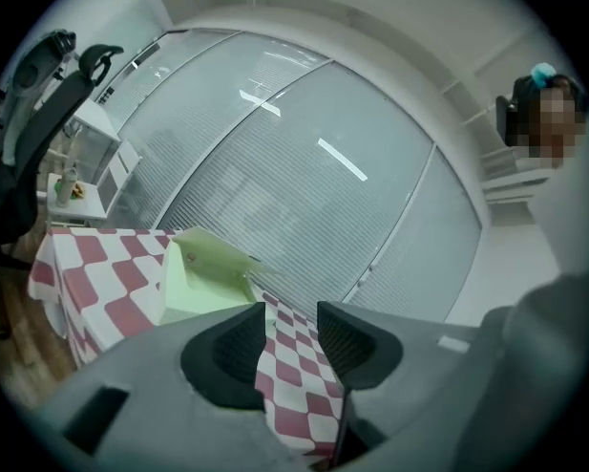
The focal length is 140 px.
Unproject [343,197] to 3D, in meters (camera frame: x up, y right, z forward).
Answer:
(0.206, 0.260, 0.733)

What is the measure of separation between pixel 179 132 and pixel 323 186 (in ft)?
3.153

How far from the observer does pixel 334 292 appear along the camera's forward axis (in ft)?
2.425

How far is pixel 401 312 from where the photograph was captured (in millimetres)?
762

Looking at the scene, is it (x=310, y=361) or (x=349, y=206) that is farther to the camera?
(x=349, y=206)

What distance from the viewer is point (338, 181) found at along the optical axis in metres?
0.730

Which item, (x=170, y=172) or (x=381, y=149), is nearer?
(x=170, y=172)

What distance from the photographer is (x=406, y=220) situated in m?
0.756

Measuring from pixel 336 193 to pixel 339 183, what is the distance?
5.8 cm

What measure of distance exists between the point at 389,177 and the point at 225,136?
3.268 feet

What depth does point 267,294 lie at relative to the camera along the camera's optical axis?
2.175ft

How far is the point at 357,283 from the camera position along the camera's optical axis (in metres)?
0.729

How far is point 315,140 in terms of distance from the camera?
71.6 cm

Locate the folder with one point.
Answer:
(200,277)

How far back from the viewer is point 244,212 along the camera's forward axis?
0.700m

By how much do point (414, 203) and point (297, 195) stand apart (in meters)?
0.761

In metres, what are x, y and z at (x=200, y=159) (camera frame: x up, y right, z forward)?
(0.426, -0.517, 0.655)

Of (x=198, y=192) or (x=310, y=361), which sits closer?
(x=310, y=361)
